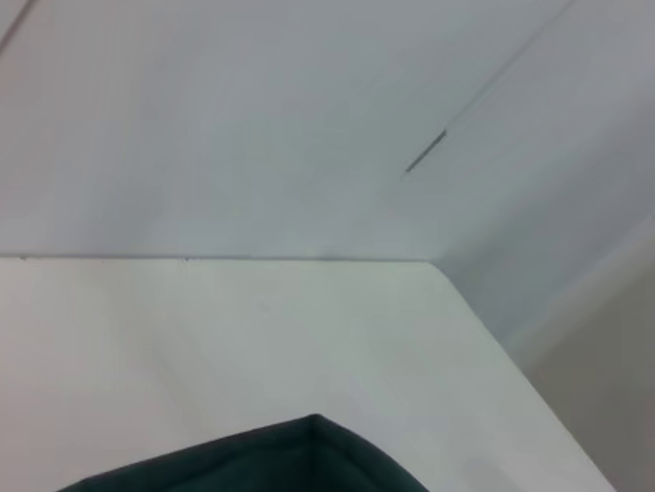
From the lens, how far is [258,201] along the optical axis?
23.89 inches

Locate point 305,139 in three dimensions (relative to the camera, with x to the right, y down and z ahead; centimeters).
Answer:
(-1.3, -6.5, 57.6)

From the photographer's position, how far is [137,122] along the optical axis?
47.0 cm

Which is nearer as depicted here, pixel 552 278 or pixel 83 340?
pixel 83 340

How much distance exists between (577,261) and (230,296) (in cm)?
69.7

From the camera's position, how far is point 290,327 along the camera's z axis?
64.8 cm

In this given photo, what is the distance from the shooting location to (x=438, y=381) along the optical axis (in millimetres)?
746

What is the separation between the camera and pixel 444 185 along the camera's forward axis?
0.76m

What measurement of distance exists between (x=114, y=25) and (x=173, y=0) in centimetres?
2.8

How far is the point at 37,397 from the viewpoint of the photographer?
1.470ft

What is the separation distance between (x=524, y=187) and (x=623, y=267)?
575 mm

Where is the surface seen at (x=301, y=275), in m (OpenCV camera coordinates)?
(-0.020, 0.022, 0.712)

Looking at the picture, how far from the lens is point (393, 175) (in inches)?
27.20

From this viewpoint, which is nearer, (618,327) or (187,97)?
(187,97)

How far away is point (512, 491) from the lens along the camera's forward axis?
2.305ft

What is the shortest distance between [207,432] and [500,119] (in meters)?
0.34

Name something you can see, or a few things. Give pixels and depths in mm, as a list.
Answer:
- worktop (167, 353): 537 mm

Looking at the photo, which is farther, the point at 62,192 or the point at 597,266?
the point at 597,266
